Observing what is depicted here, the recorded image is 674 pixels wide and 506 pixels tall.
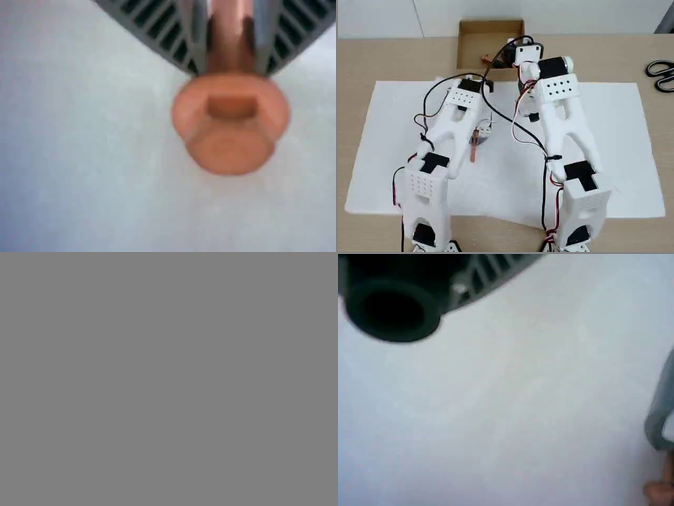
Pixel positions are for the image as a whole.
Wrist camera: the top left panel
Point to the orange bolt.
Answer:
[230,123]

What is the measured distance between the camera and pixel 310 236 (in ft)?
0.597

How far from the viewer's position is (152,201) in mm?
176

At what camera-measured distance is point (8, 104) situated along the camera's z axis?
130 mm

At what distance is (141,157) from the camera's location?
144 millimetres

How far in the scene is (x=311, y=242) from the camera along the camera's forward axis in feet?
0.617
